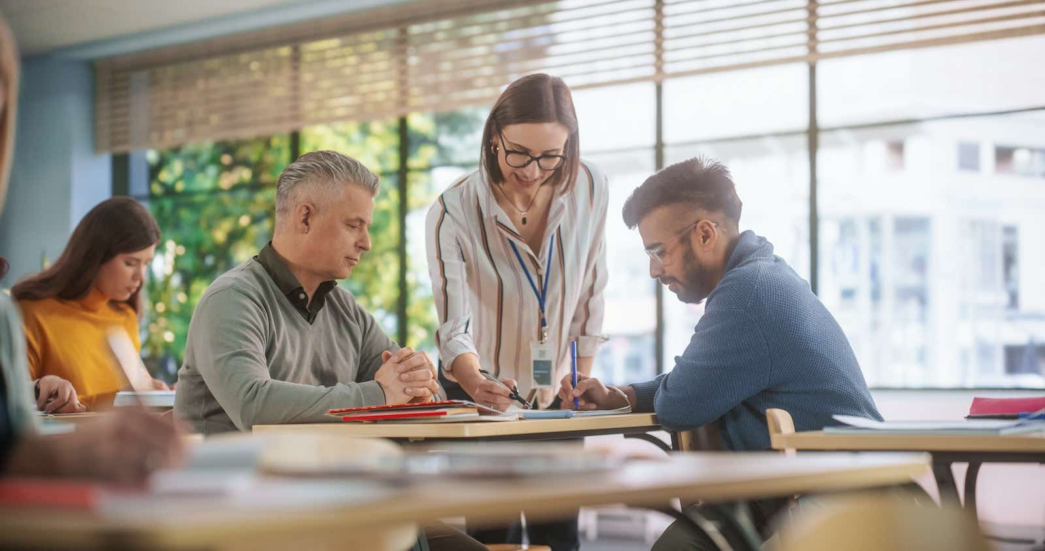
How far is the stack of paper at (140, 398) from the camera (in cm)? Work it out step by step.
Endpoints: (113, 399), (175, 399)
Actual size: about 16.9 cm
Size in the image = 175 - 113 = 62 px
Focal length: about 1050 px
Distance = focal length * actual size / size in the image = 1050 * 16.9 / 62 = 286.2 cm
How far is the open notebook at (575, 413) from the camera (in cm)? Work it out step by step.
Endpoints: (520, 415), (631, 411)
Actual size: about 25.1 cm
Size in the image = sqrt((631 - 520)^2 + (415 - 411)^2) = 111 px
Distance = focal length * actual size / size in the image = 1050 * 25.1 / 111 = 237.4 cm
